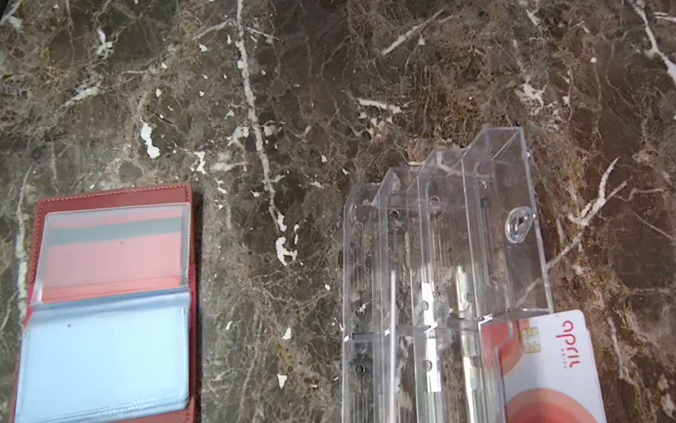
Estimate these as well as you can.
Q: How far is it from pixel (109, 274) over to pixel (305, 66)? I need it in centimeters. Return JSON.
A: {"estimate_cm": 21.8}
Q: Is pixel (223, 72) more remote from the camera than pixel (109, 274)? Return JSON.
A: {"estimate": true}
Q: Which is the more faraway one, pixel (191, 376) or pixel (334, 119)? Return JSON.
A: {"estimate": "pixel (334, 119)"}
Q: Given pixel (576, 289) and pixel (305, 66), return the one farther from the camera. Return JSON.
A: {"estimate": "pixel (305, 66)"}
